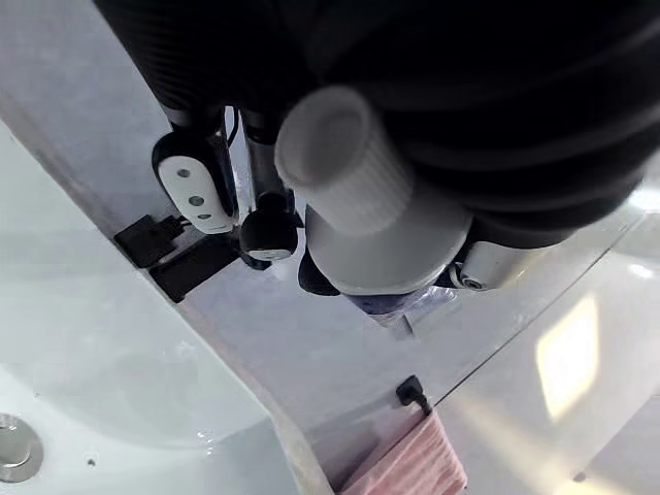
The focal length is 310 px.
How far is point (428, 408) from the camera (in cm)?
66.0
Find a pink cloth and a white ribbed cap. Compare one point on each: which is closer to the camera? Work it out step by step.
Pink cloth: at (423, 464), depth: about 61.1 cm
White ribbed cap: at (337, 159), depth: about 5.6 cm
Depths: 5.6 < 61.1
Closer to the camera: white ribbed cap
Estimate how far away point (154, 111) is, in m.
0.35
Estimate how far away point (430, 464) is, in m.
0.62
